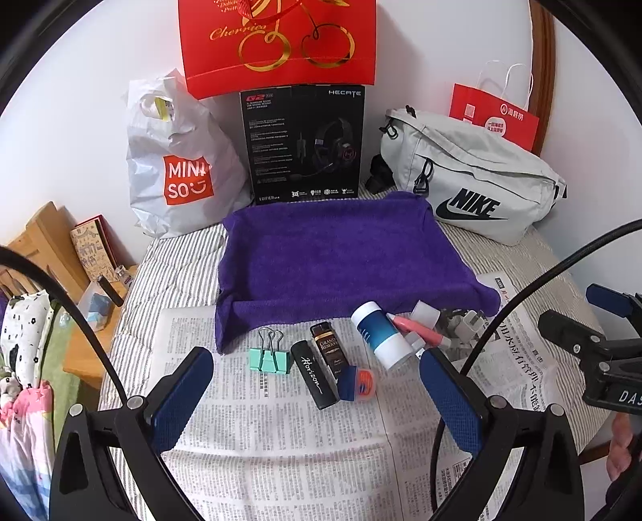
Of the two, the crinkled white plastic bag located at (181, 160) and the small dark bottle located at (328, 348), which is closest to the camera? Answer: the small dark bottle
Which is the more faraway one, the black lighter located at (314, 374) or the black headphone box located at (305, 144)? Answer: the black headphone box
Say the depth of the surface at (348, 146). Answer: 0.420m
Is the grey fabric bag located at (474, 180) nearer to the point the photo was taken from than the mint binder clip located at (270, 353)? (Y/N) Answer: N
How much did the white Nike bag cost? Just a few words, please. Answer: Can't tell from the photo.
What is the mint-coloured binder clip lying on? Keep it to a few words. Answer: A sheet of newspaper.
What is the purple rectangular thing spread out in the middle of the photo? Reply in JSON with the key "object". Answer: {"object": "purple cloth"}
